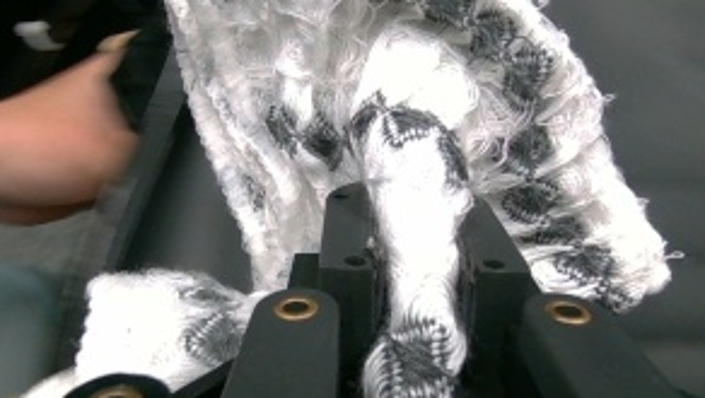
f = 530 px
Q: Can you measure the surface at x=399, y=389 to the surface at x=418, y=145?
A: My estimate is 0.042 m.
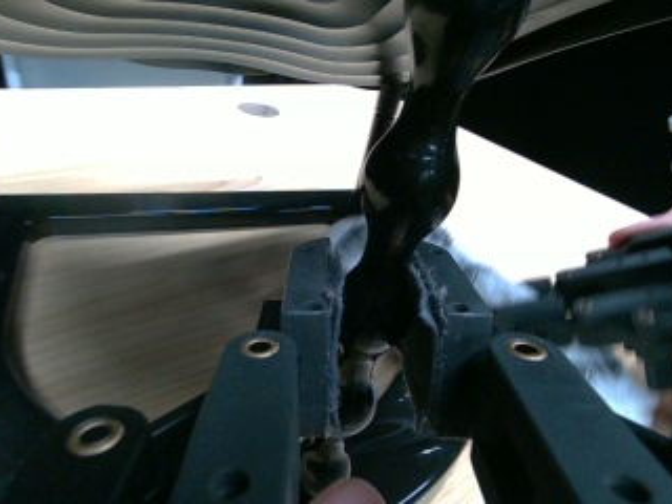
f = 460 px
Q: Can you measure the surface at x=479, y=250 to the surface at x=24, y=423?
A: My estimate is 0.294 m.
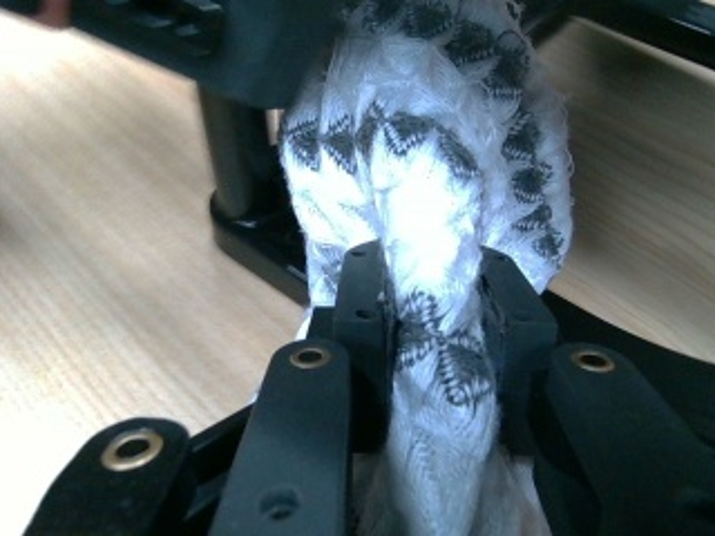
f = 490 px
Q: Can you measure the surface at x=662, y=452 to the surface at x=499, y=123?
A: My estimate is 0.071 m.
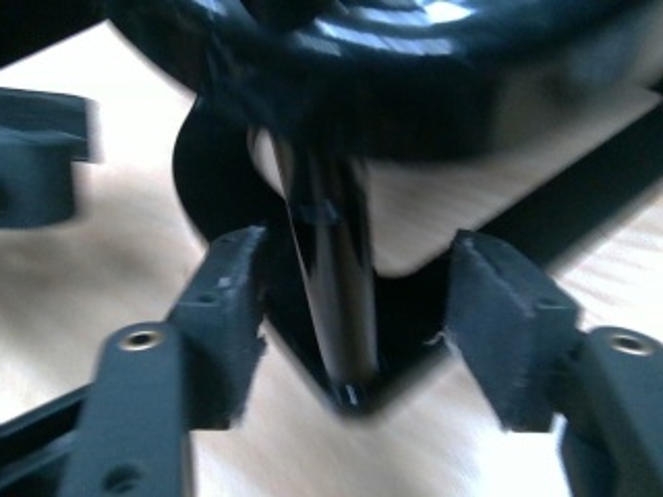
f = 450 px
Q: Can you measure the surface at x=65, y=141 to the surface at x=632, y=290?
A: My estimate is 0.172 m.
